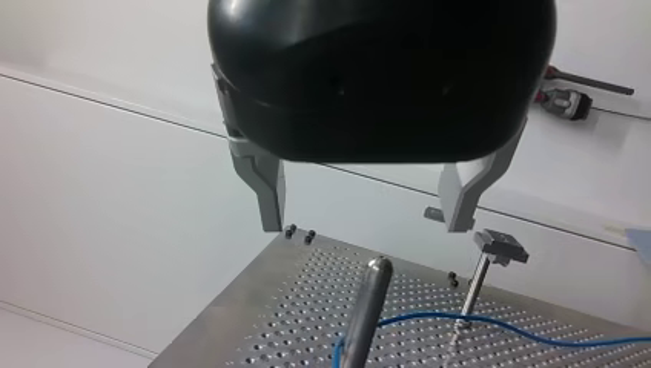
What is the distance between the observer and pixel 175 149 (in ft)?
3.923

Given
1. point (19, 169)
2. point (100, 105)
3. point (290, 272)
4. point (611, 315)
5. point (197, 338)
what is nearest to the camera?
point (197, 338)

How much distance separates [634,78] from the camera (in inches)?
47.82

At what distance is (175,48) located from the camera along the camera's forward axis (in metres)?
1.378

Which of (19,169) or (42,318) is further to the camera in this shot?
(42,318)

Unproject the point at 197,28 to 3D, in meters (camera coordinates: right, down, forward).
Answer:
(-0.387, -0.494, 1.358)

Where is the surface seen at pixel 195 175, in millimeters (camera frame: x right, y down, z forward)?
(-348, -59, 1202)

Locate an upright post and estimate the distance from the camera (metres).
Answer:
[367,305], 0.194 metres

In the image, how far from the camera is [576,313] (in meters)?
0.654

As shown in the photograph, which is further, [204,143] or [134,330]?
[134,330]

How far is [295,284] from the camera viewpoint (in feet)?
1.694

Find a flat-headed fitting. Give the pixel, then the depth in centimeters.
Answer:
(501,249), 46.1 centimeters

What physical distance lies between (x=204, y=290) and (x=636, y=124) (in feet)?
4.027

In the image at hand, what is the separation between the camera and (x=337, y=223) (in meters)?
1.165

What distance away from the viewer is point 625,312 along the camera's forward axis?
42.94 inches

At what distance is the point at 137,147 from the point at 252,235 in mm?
374

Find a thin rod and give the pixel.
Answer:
[475,285]

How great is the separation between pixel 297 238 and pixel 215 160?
0.598 m

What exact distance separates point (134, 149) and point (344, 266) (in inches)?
32.86

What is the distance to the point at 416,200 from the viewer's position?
1120 mm
